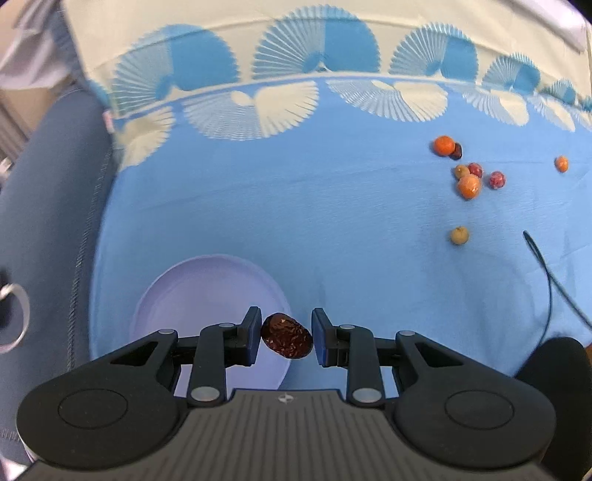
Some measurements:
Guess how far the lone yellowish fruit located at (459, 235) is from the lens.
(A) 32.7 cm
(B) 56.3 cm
(A)
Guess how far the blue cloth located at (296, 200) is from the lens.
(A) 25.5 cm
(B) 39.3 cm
(B)
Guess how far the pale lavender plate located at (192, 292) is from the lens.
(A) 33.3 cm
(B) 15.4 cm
(A)
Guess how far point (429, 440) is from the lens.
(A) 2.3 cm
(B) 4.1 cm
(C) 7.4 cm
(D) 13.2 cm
(B)
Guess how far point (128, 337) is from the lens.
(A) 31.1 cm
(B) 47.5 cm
(A)
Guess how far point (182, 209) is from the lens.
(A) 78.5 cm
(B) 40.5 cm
(B)
